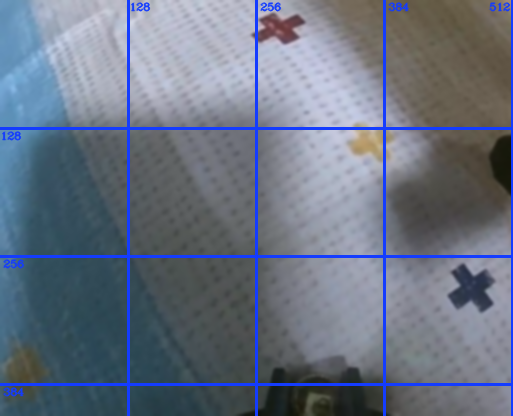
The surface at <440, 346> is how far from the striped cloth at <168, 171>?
0.101 m
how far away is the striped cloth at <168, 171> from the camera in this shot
0.138 m
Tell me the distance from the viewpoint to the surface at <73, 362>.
0.123 m
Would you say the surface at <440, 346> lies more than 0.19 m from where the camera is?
No
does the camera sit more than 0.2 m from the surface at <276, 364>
No
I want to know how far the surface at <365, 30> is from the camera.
0.151 m
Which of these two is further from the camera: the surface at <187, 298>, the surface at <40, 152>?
The surface at <40, 152>
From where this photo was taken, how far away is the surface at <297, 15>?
0.156 m
